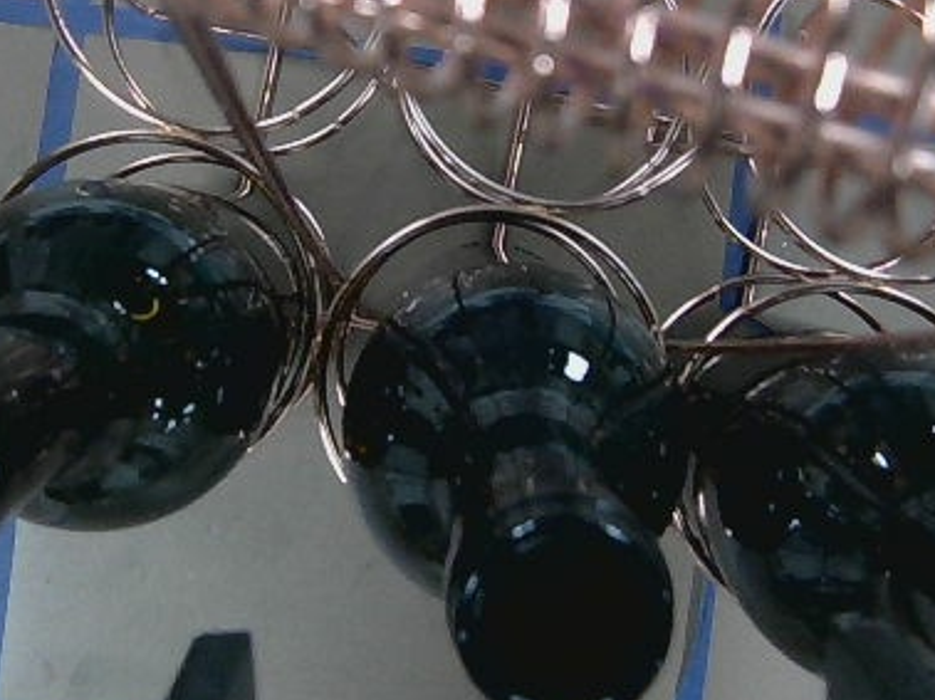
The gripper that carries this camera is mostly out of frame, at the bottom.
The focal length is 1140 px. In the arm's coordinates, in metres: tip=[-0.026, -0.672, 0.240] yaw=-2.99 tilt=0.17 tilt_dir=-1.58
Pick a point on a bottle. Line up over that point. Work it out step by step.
Bottle: at (112, 332)
Spot straight below the gripper: (537, 670)
Error right in the image: about -0.071 m
Error up in the image: about 0.048 m
Image right, in the arm's axes = (cos(yaw), sin(yaw)) = (cos(-2.99), sin(-2.99)) = (-0.989, -0.151)
Image up, in the arm's axes = (-sin(yaw), cos(yaw)) = (0.151, -0.989)
Move = error right * image right + error up * image up = -0.071 * (-0.989, -0.151) + 0.048 * (0.151, -0.989) = (0.077, -0.037) m
Goal = tip + move = (-0.026, -0.672) + (0.077, -0.037) = (0.051, -0.709) m
Distance to move = sqrt(0.077^2 + (-0.037)^2) = 0.085 m
Lined up to begin with (within 0.02 m)? 0.085 >= 0.02, so no
